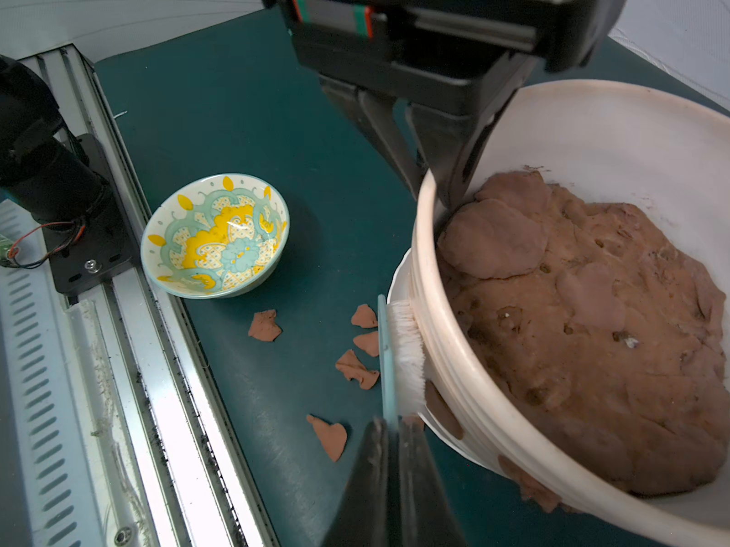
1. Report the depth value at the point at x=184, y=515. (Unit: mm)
240 millimetres
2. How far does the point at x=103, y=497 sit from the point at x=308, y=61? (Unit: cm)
31.8 centimetres
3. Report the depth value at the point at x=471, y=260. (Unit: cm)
18.8 centimetres
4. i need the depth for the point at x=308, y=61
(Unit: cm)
12.1 centimetres
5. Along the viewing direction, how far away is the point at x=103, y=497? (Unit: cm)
24.7 centimetres
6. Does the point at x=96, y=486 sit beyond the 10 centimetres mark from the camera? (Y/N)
Y
